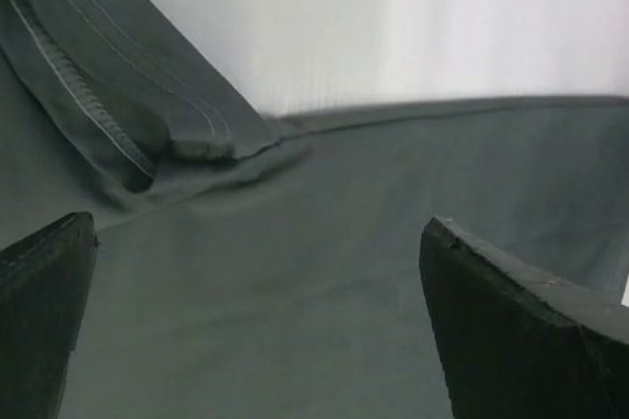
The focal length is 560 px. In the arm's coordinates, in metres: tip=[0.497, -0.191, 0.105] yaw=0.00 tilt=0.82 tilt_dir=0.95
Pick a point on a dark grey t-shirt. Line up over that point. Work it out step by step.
Dark grey t-shirt: pixel (11, 103)
Going straight down, the gripper lands at: (140, 167)
Gap right in the image ≈ -0.045 m
Gap up in the image ≈ 0.028 m
Image right, in the arm's axes = (cos(yaw), sin(yaw)) = (cos(0.00), sin(0.00)) = (1.000, 0.000)
Image up, in the arm's axes = (-sin(yaw), cos(yaw)) = (0.000, 1.000)
Move = gap right × image right + gap up × image up = -0.045 × (1.000, 0.000) + 0.028 × (0.000, 1.000) = (-0.045, 0.028) m
Target = tip + move = (0.497, -0.191) + (-0.045, 0.028) = (0.452, -0.163) m
Length of the move = √((-0.045)² + 0.028²) = 0.053 m
Lined up before the move (within 0.02 m)? 0.053 ≥ 0.02, so no
